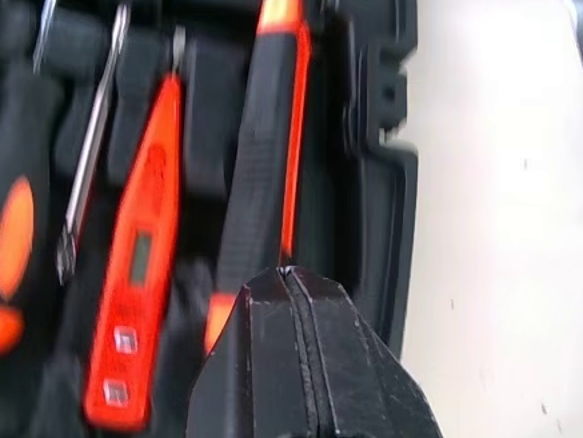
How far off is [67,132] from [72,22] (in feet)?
0.12

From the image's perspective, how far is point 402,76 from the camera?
0.576 ft

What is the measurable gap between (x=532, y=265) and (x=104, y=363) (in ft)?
0.51

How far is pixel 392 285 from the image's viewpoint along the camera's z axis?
153 mm

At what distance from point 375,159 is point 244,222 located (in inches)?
1.88

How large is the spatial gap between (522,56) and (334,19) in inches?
3.61

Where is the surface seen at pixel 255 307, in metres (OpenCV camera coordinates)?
(-0.005, 0.012, 0.073)

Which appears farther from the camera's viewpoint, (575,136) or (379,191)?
(575,136)

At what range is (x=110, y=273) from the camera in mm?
139

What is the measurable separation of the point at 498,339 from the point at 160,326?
0.388ft

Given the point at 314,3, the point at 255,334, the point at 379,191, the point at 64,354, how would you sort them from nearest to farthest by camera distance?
the point at 255,334
the point at 64,354
the point at 379,191
the point at 314,3

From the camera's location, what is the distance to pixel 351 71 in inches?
7.09

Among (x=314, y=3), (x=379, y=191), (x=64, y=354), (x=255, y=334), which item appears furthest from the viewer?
(x=314, y=3)

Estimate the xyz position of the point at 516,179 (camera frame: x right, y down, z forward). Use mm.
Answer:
(86, -15, 211)

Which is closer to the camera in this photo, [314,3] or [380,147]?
[380,147]

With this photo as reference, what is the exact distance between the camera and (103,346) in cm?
13.2

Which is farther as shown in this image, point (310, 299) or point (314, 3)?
point (314, 3)

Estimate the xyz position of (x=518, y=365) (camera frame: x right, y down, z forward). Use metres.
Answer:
(0.079, 0.051, 0.186)

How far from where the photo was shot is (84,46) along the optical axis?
160 mm

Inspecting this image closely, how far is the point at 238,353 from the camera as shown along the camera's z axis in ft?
0.22

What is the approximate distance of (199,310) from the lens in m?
0.14

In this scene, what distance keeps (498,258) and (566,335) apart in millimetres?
36

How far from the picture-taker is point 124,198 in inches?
5.91
